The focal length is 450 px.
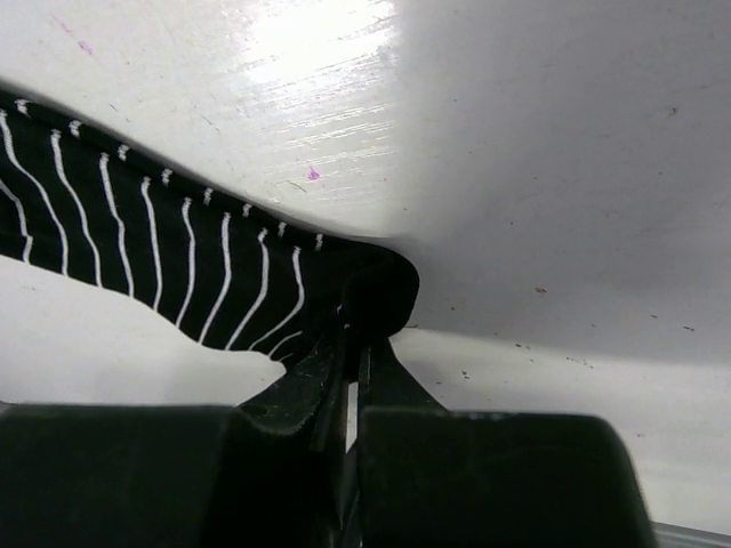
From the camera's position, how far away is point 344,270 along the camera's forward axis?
0.419 feet

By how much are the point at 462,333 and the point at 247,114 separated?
9.5cm

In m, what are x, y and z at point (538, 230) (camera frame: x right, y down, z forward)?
(0.038, -0.010, 0.104)

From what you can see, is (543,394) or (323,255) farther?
(543,394)

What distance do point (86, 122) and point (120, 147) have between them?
0.40 inches

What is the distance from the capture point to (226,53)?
87 millimetres

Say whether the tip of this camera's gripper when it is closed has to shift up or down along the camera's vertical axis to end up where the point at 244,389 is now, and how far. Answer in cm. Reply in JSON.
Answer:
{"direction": "down", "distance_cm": 5.2}

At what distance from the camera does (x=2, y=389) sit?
1.696 ft

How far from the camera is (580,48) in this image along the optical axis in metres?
0.070

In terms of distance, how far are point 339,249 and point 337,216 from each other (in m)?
0.011

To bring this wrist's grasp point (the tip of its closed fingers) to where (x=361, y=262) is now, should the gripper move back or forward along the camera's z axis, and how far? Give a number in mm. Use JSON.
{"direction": "back", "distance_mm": 25}

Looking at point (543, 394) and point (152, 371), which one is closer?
point (543, 394)

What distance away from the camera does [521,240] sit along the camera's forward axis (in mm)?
108

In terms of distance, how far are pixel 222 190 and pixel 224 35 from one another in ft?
0.149

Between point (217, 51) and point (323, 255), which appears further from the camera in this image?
point (323, 255)

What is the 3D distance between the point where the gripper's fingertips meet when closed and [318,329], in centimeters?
1.4

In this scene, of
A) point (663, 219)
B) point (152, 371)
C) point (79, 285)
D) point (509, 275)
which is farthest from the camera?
point (152, 371)

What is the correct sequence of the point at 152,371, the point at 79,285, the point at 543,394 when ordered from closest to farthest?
1. the point at 543,394
2. the point at 79,285
3. the point at 152,371

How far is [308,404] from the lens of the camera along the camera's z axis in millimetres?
77

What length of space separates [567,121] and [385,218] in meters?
0.048

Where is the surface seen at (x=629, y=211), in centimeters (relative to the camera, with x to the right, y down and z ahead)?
(5.3, -1.3, 9.3)

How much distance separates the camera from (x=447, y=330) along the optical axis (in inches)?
5.94

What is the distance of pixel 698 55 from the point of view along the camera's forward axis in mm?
67

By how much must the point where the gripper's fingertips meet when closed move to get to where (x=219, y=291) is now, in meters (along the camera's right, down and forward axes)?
(-0.048, -0.012, 0.004)

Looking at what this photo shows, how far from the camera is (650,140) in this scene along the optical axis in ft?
0.261

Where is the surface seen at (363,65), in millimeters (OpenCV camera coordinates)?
(-2, -38, 82)

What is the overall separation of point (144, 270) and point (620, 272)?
148 millimetres
